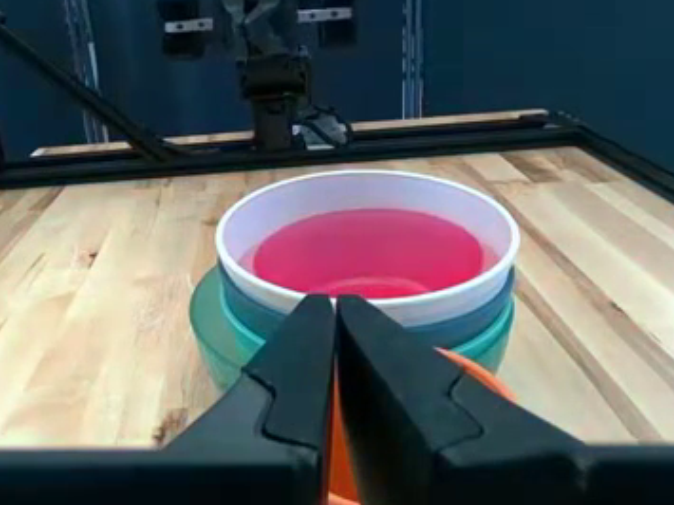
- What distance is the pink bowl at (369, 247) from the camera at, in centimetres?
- 38.4 centimeters, roughly.
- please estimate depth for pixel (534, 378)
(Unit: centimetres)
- Somewhere near 37.8 centimeters.
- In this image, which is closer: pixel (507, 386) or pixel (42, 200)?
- Pixel (507, 386) is closer.
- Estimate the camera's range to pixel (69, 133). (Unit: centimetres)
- Roughly 147.1 centimeters from the viewpoint.
